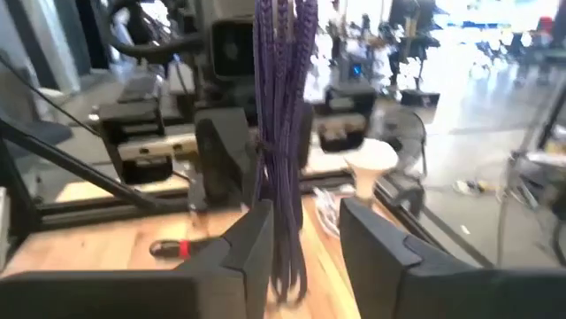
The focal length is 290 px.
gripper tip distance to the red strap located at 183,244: 44.6 centimetres
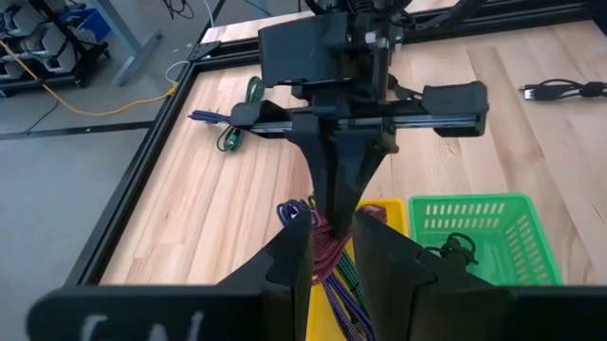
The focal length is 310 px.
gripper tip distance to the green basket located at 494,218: 28.4 centimetres
